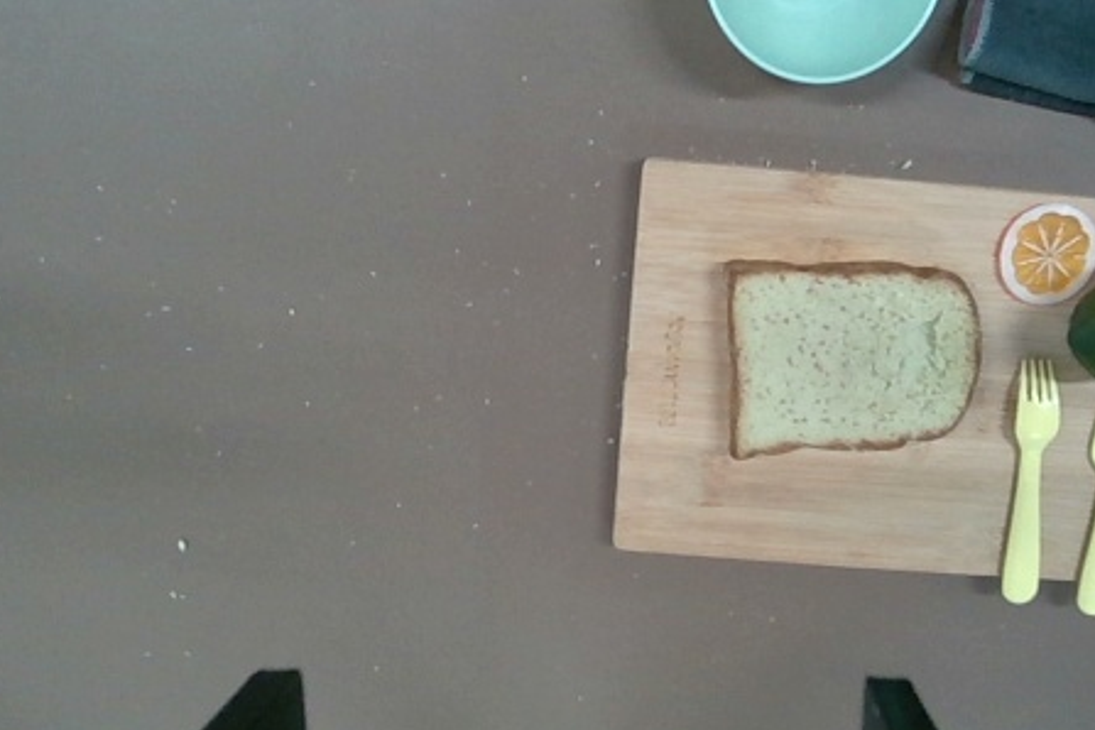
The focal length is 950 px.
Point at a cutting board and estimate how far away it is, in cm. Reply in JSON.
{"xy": [919, 508], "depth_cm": 58.0}
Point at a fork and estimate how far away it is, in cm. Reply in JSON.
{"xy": [1037, 412], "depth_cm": 55.1}
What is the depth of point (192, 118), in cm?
52.8
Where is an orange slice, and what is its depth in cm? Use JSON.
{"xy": [1049, 251], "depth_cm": 53.2}
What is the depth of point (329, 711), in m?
0.632
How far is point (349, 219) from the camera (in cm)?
54.4
